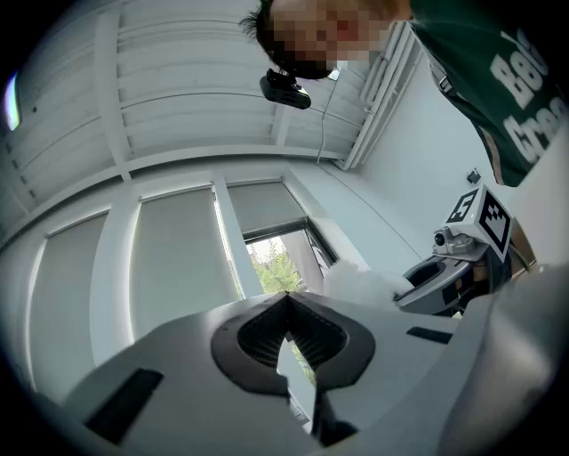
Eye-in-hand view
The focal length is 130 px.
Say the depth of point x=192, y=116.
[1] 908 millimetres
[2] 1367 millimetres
1
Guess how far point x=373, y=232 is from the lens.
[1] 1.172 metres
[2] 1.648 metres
1
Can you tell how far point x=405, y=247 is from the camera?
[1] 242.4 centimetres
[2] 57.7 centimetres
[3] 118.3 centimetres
3
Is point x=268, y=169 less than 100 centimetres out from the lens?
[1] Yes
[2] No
2
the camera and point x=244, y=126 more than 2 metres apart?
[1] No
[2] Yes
1
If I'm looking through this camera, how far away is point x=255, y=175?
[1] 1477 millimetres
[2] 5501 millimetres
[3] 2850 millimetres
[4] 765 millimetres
1
